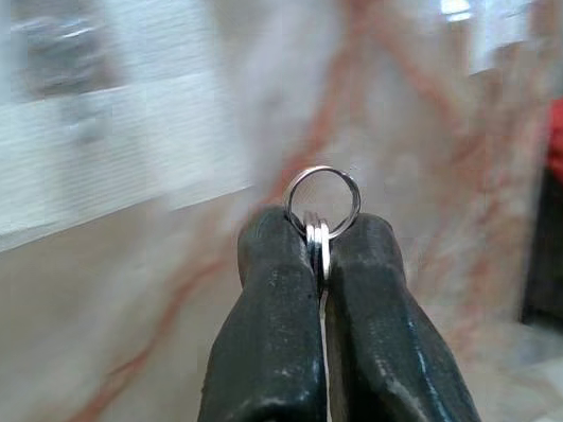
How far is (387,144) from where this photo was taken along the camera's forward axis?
22.9cm

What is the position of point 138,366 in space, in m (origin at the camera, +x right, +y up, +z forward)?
(-0.049, -0.053, 0.146)

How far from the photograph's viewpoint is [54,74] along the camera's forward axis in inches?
4.30

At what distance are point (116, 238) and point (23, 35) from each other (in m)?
0.058

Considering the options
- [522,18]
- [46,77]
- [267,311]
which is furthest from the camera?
[522,18]

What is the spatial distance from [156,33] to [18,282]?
7.9cm

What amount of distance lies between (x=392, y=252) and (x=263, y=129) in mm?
93

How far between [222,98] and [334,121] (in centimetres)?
6.4

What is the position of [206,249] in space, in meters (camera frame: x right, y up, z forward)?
(-0.027, -0.014, 0.156)

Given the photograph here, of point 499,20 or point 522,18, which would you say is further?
point 522,18

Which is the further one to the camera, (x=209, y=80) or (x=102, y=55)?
(x=209, y=80)

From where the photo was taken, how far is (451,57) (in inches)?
10.21

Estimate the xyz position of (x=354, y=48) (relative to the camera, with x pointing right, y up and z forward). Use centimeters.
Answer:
(3.3, 7.4, 19.3)

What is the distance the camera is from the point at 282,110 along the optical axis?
169 mm

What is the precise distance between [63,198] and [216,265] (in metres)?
0.062

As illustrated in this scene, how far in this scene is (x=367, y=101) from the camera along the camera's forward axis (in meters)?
0.208

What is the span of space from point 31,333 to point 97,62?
0.252 ft

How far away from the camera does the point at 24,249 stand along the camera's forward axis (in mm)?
112

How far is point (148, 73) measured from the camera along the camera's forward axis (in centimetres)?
12.7

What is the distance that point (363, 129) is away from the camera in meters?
0.210

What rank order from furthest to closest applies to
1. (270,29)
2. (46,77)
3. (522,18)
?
(522,18) → (270,29) → (46,77)

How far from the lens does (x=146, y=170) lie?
0.433 feet
